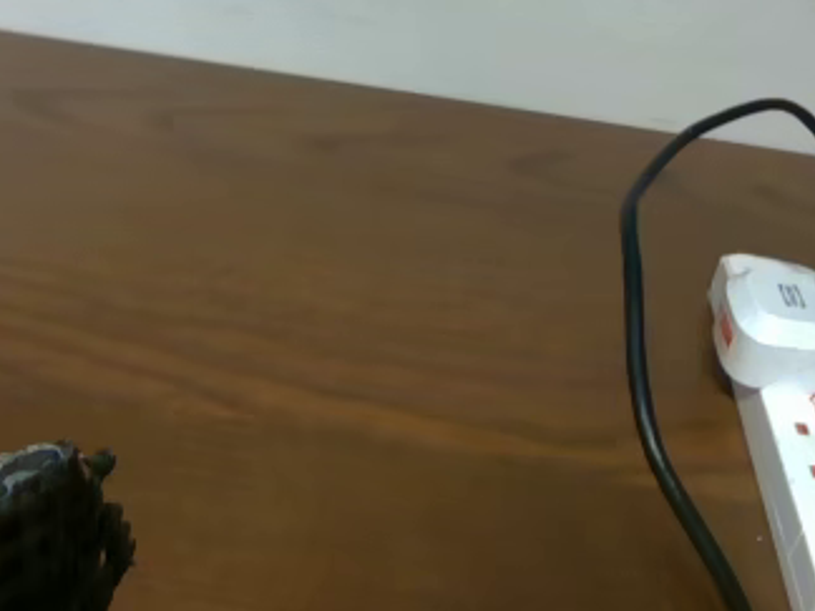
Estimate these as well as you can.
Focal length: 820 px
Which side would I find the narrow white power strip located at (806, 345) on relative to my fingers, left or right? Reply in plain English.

The narrow white power strip located at (806, 345) lies to the gripper's right.

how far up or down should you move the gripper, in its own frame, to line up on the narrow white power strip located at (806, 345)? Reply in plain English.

The up/down offset of the narrow white power strip located at (806, 345) from the tool axis, in the gripper's own frame, is 11.9 cm down.

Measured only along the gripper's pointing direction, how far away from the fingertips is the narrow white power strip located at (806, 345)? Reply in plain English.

Only counting the approach direction, the narrow white power strip located at (806, 345) is forward of the fingertip plane by 21.8 cm.

